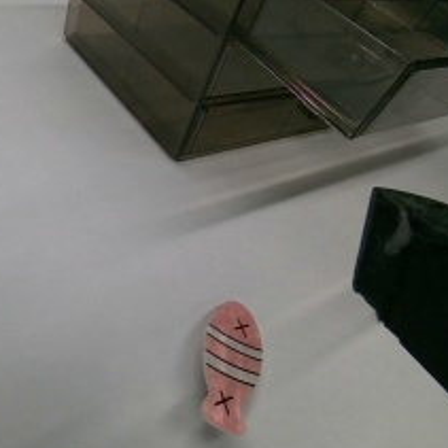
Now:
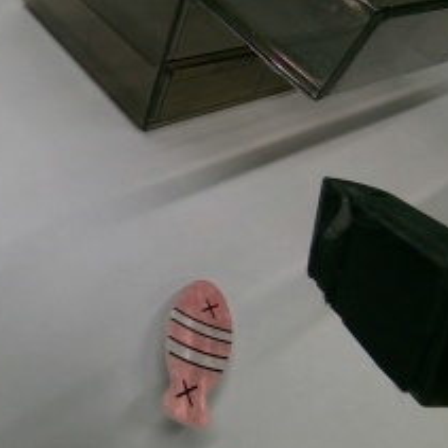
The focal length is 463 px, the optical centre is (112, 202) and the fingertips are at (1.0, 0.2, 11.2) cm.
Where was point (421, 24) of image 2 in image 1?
[442, 77]
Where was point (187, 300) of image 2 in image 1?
[221, 318]
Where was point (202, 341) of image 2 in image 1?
[235, 356]
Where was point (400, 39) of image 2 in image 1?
[422, 90]
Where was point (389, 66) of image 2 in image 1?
[403, 116]
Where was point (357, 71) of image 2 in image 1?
[385, 114]
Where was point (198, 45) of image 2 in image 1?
[232, 85]
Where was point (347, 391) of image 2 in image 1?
[370, 414]
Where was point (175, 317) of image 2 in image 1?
[210, 332]
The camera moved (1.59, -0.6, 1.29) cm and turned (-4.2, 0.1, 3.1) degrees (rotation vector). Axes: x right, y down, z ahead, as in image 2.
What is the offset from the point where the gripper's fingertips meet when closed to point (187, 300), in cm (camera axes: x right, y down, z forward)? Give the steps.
Same point in image 1: (221, 318)
Lens distortion: small
With the camera's turn undone = (221, 318) rotated by (4.2, -0.1, -3.1) degrees = (224, 277)
Parallax in x = 224 − 187 = 37 px
Pixels from centre = 224 − 112 = 112 px
Depth = (focal length × move right − pixels from centre × move ahead) / parallax = (463 × 1.59 − 112 × 1.29) / 37 = (736.17 − 144.48) / 37 = 591.69 / 37 = 16.0 cm
Right of the camera = (x − centre x) × depth / focal length = (187 − 112) × 16.0 / 463 = 2.6 cm
Down from the camera = (y − centre y) × depth / focal length = (300 − 202) × 16.0 / 463 = 3.4 cm
Offset = (right, down, depth) − fingertips = (2.6, 3.4, 16.0) − (1.0, 0.2, 11.2) = (1.6, 3.2, 4.8) cm
Between the fingers? no
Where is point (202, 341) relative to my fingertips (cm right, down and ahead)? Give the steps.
Same point in image 1: (235, 356)
Lens distortion: small
With the camera's turn undone = (235, 356) rotated by (4.2, -0.1, -3.1) degrees = (239, 312)
Parallax in x = 239 − 202 = 37 px
Pixels from centre = 239 − 112 = 127 px
Depth = (focal length × move right − pixels from centre × move ahead) / parallax = (463 × 1.59 − 127 × 1.29) / 37 = (736.17 − 163.83) / 37 = 572.34 / 37 = 15.5 cm
Right of the camera = (x − centre x) × depth / focal length = (202 − 112) × 15.5 / 463 = 3.0 cm
Down from the camera = (y − centre y) × depth / focal length = (341 − 202) × 15.5 / 463 = 4.7 cm
Offset = (right, down, depth) − fingertips = (3.0, 4.7, 15.5) − (1.0, 0.2, 11.2) = (2.0, 4.5, 4.3) cm
Between the fingers? no
